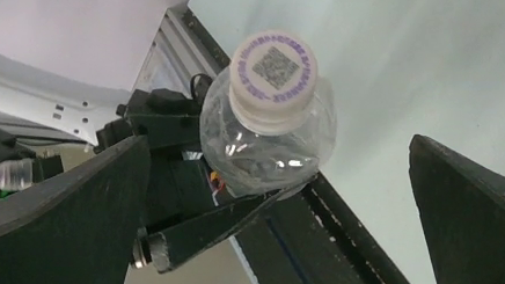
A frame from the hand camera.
Question: Using the usual image convention with the origin at the top-left corner, which has a greater row index: the white cap at (x=272, y=66) or the bottle at (x=268, y=119)?
A) the white cap B) the bottle
Answer: B)

Question: If the picture loses rows of pixels from its bottom, does the white cap at (x=272, y=66) outlast the bottle at (x=268, y=119)?
A) yes B) no
Answer: A)

